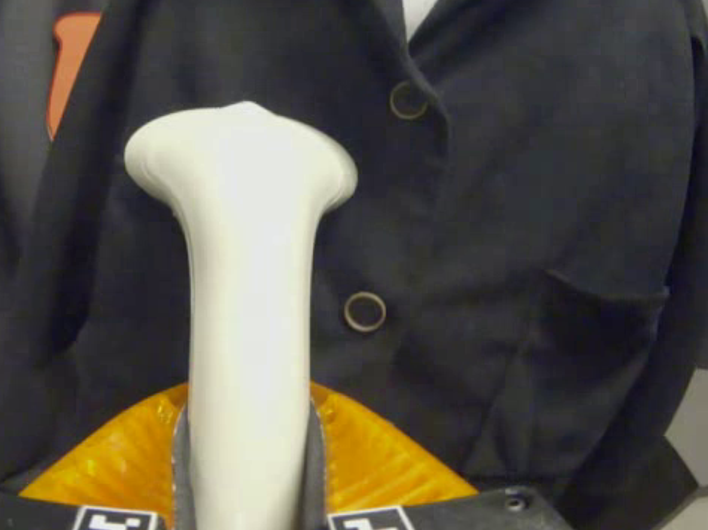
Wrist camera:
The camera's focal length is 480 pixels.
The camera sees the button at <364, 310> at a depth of twenty-three centimetres.
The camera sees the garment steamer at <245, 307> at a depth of twelve centimetres.
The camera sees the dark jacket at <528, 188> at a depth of twenty-three centimetres.
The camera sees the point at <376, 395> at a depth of twenty-four centimetres.
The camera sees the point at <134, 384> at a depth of twenty-four centimetres.
